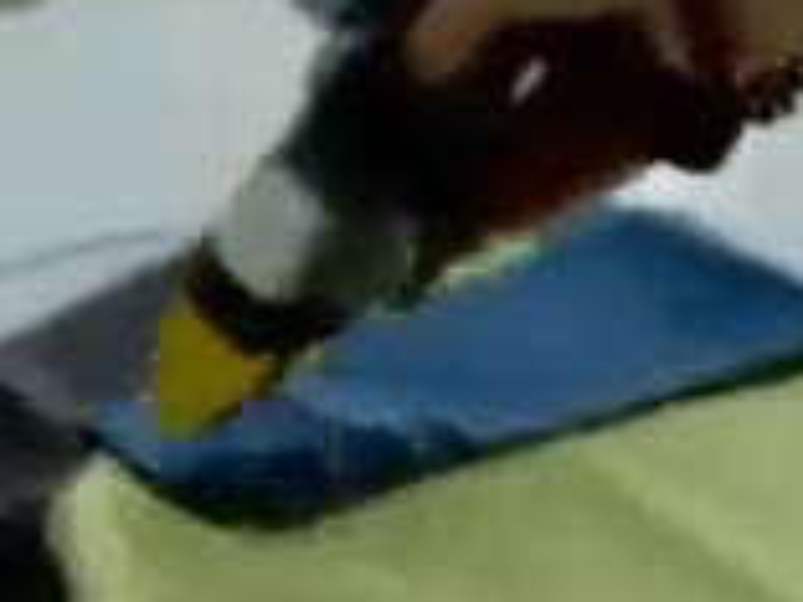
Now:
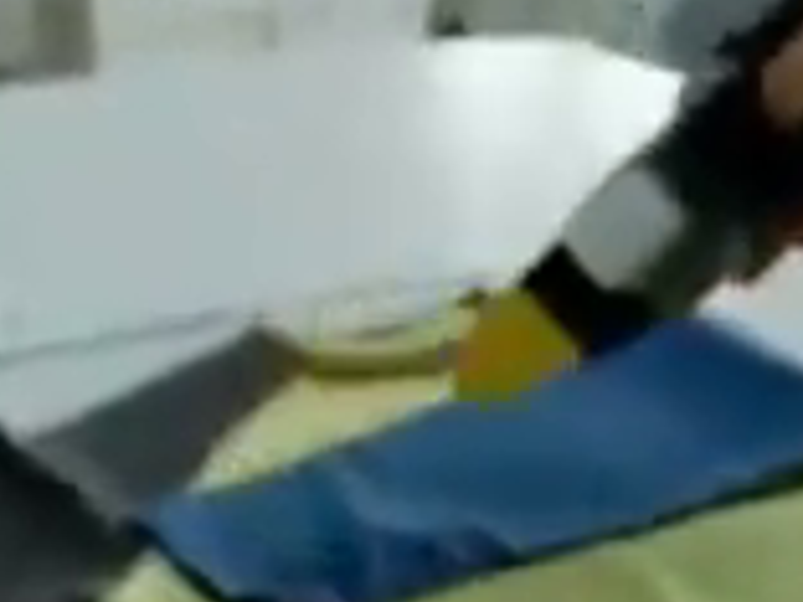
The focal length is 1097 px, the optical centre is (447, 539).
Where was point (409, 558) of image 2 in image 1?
[368, 452]
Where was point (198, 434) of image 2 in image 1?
[149, 342]
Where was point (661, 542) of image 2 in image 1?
[627, 436]
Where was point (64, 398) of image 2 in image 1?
[11, 311]
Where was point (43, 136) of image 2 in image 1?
out of view
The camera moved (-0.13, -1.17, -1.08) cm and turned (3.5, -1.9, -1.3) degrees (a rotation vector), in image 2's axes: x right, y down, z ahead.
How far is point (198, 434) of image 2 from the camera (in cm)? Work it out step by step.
In image 1: (149, 342)
Lens distortion: too large to triangulate
Depth ≈ 41.6 cm
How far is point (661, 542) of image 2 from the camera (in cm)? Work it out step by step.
In image 1: (627, 436)
Lens distortion: small
Without the rotation = (627, 436) rotated by (-3.5, 1.9, 1.3) degrees = (665, 507)
Shift in y = 507 - 542 = -35 px
Pixels from centre = 507 - 539 = -32 px
Depth = (focal length · move down - pixels from centre · move ahead) / shift = (1097 · (-1.17) - (-32) · (-1.08)) / (-35) = (-1283.49 - 34.56) / (-35) = -1318.05 / (-35) = 37.7 cm
